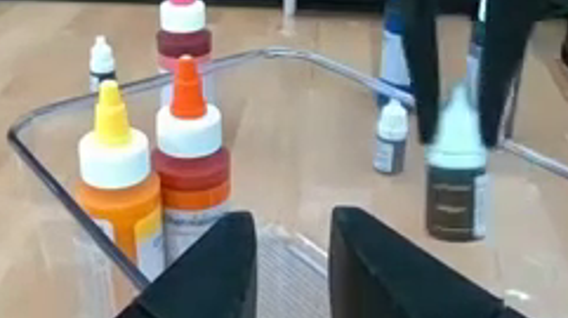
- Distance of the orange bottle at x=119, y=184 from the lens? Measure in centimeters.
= 30.1
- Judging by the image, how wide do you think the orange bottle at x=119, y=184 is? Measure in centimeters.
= 3.1
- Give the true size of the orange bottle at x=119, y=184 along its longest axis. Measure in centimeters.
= 7.0
